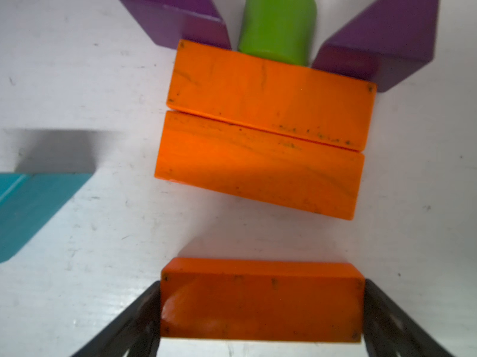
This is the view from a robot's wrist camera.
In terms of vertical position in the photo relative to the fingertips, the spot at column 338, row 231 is further up.
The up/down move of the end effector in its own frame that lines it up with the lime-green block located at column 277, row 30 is 4 inches up.
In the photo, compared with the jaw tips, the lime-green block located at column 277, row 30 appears higher.
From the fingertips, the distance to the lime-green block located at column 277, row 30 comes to 4 inches.
